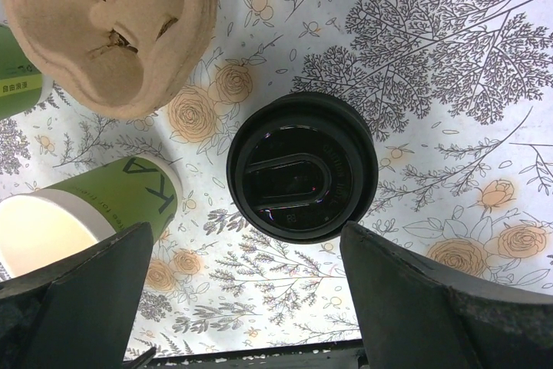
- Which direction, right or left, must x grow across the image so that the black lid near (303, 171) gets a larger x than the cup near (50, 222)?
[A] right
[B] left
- A
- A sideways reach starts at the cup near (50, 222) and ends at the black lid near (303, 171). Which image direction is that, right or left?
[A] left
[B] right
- B
